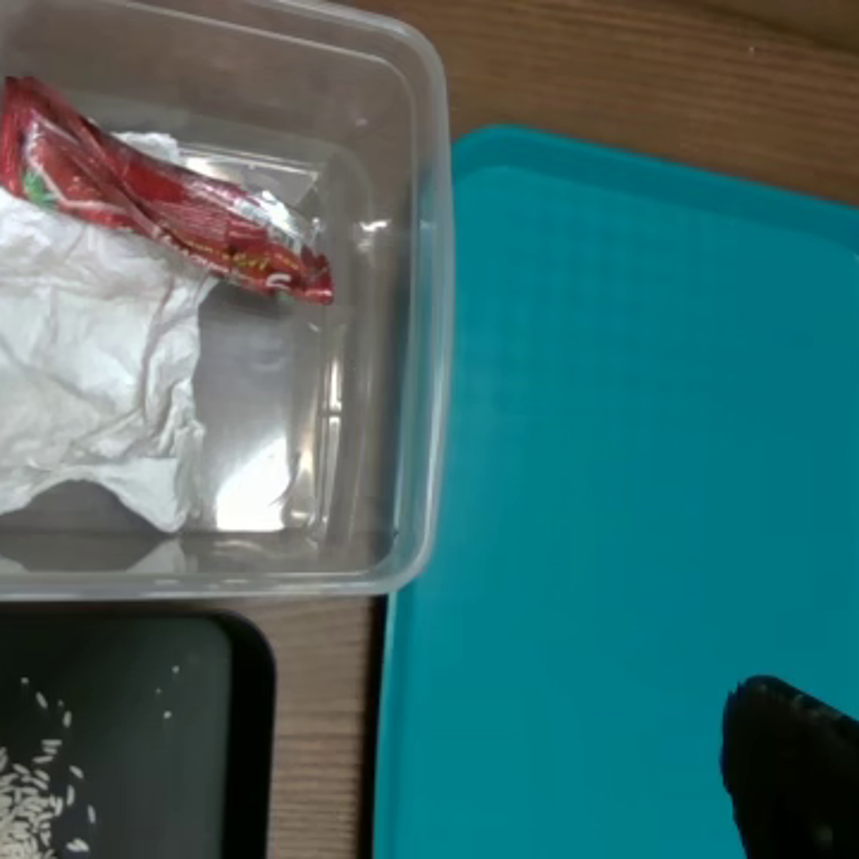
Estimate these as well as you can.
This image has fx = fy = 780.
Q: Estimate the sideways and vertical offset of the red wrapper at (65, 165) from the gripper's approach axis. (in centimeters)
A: left 10.7 centimeters and up 3.6 centimeters
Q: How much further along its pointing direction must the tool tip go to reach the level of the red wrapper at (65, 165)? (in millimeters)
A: approx. 225 millimeters
